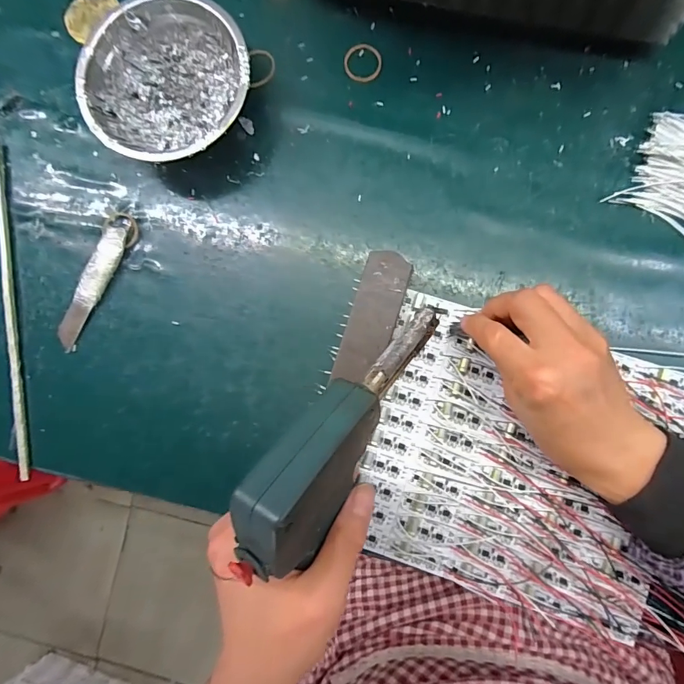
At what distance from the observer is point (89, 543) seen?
114.6 centimetres

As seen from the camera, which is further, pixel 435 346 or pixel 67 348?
pixel 67 348

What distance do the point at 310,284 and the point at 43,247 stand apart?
0.222 m

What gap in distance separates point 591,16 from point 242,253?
12.76 inches

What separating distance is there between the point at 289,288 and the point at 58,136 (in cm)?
23.3

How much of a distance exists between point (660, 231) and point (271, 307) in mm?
306

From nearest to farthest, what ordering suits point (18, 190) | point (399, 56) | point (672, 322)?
1. point (672, 322)
2. point (399, 56)
3. point (18, 190)

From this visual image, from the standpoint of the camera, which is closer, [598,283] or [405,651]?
[598,283]

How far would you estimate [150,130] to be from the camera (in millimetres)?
328

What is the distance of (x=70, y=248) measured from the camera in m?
0.341

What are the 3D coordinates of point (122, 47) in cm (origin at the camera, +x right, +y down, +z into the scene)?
(-16.8, -22.7, 31.7)

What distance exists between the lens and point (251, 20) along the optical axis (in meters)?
0.332

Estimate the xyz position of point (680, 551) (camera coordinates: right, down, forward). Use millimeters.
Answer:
(188, 116, 209)

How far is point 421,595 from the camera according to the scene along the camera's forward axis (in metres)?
0.372

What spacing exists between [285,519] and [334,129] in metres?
0.288

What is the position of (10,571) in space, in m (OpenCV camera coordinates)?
(-0.947, 0.659, 1.205)

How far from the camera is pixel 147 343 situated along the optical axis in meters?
0.332

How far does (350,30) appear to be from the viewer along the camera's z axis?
32.1 cm

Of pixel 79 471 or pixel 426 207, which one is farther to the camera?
pixel 79 471

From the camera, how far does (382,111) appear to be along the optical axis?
0.315 meters

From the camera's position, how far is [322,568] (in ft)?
0.640

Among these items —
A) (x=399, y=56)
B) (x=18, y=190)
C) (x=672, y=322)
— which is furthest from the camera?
(x=18, y=190)

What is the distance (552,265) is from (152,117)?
0.337m
